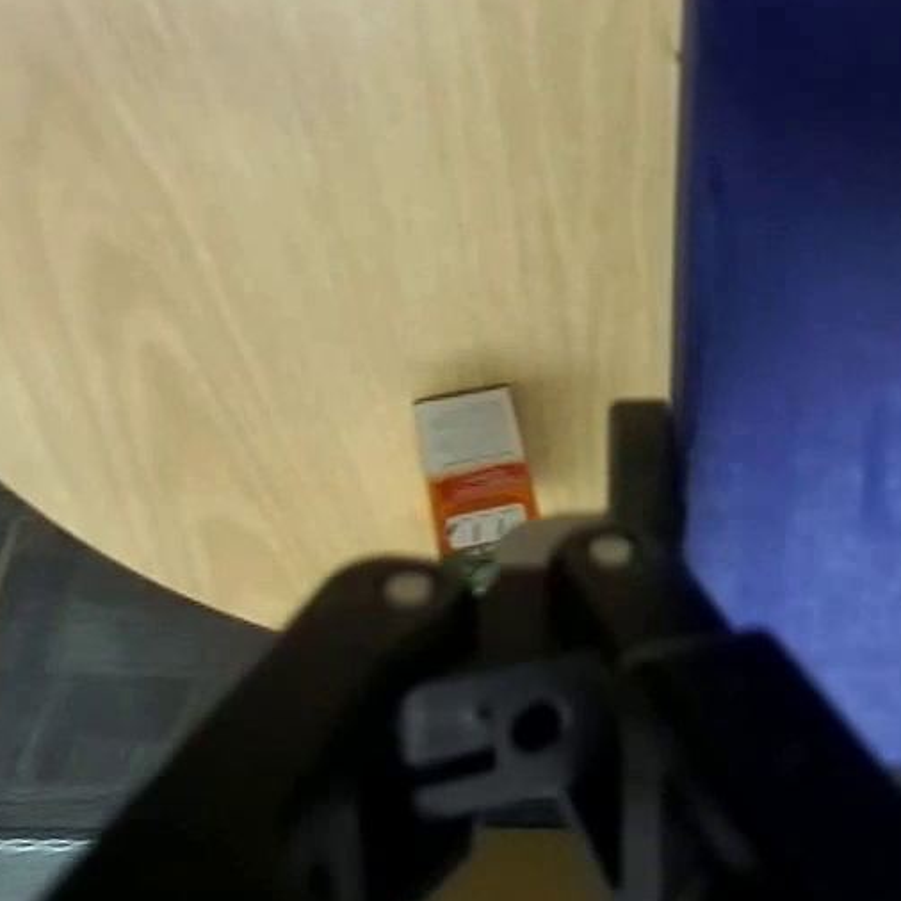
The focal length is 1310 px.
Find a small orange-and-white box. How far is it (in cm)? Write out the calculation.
Pixel: (479, 485)
Opposite edges: (427, 481), (526, 459)
Apparent size = √((526 - 427)² + (481 - 459)²) = 101 px
Actual size ≈ 4.8 cm
Distance from the camera = focal length × actual size / apparent size = 1310 × 4.8 / 101 = 62.3 cm
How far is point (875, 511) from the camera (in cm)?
14.2
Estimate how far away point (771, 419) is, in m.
0.14
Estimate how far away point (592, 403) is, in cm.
70.7
